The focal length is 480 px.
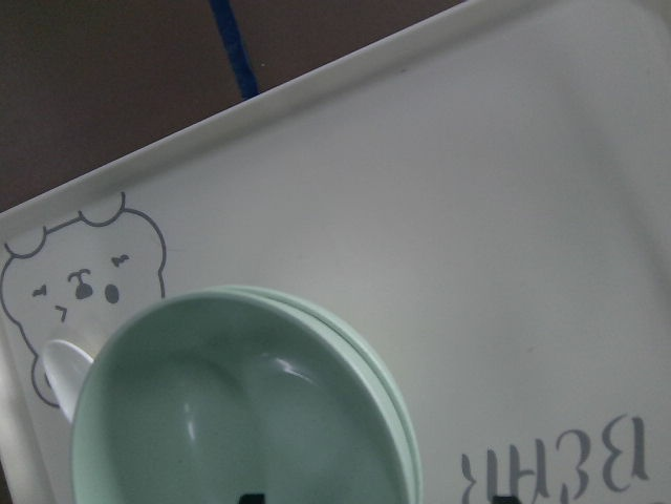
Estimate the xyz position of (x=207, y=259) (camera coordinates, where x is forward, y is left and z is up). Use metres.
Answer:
(0.244, 0.065, -0.005)

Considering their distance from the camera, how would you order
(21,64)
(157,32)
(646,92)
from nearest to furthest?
(646,92), (157,32), (21,64)

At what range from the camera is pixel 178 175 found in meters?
0.247

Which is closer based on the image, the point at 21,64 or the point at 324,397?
the point at 324,397

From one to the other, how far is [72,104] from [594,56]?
25.8 cm

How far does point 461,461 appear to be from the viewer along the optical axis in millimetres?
214

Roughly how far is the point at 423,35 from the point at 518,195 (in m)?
0.081

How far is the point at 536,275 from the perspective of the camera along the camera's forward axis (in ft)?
0.672

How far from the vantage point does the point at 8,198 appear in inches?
10.89

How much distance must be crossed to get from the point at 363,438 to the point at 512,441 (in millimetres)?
64

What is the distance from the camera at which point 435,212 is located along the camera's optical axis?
0.215 metres

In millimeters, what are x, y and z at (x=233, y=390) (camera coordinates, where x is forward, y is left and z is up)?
(213, 46, -61)

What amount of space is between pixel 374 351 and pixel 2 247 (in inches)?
8.69

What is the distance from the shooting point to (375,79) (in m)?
0.220

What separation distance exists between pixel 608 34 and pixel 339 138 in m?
0.118

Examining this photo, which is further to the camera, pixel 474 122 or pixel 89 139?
pixel 89 139

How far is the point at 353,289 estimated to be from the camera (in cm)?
22.5

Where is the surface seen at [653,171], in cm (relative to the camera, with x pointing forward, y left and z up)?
(19.3, -12.6, 3.1)

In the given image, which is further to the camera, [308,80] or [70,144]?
[70,144]

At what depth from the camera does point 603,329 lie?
0.199 meters

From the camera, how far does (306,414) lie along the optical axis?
213 mm

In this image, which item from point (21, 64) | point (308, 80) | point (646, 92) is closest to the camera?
point (646, 92)
